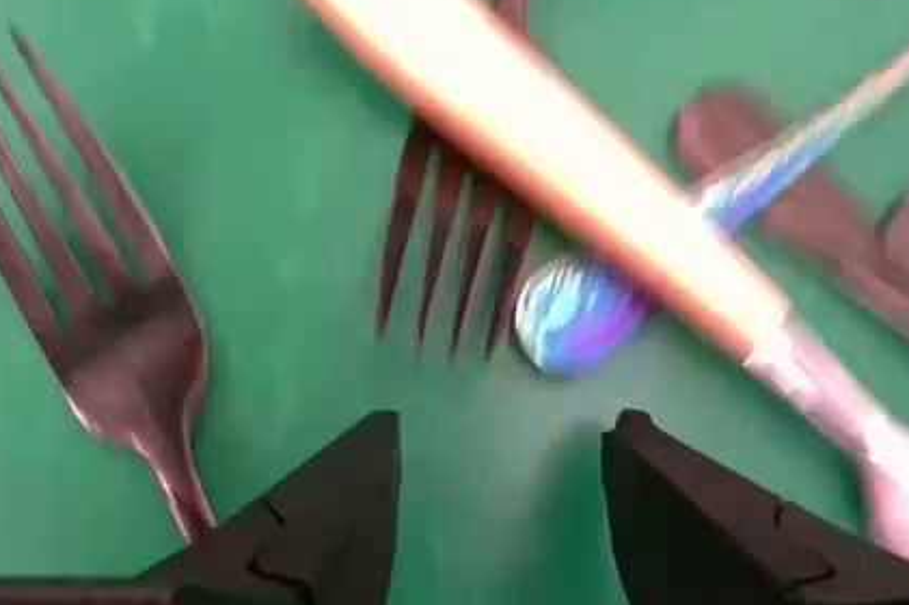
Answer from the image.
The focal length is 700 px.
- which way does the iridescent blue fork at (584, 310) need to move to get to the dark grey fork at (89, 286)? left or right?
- Left
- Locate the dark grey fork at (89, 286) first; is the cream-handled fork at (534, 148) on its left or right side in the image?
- Right
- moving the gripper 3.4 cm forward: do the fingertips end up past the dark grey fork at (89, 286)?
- Yes
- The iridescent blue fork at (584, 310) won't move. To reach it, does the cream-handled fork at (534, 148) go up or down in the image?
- Down
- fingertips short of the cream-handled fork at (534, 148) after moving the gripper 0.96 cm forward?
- Yes
